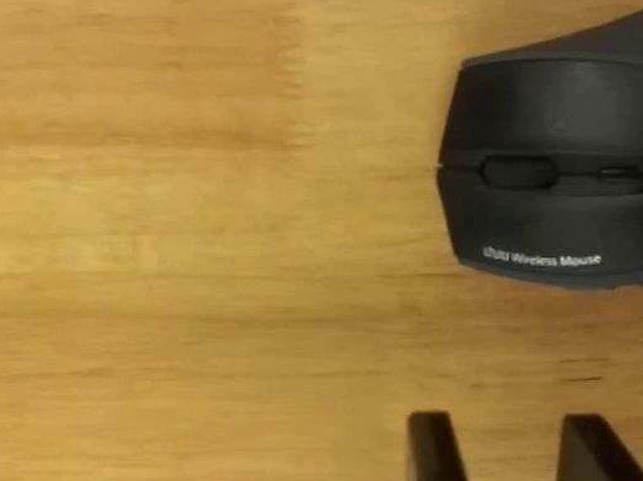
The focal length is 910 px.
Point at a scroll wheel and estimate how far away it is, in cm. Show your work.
Position in the image: (514, 172)
Endpoints: (481, 173), (557, 173)
Apparent size = 557 - 481 = 76 px
Actual size: about 1.9 cm
Distance from the camera = focal length * actual size / apparent size = 910 * 1.9 / 76 = 22.8 cm
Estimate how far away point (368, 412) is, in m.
0.279
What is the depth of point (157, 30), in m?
0.236
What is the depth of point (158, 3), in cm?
23.4
